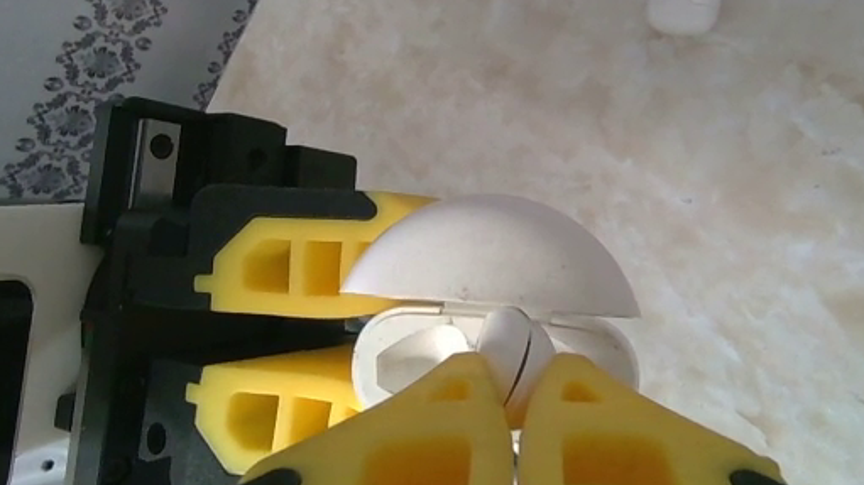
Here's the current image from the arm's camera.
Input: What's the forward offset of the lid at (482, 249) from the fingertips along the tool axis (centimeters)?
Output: 1.8 cm
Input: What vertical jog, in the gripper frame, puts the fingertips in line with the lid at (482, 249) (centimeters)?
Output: Up 1.3 cm
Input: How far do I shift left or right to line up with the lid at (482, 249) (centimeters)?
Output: Left 0.6 cm
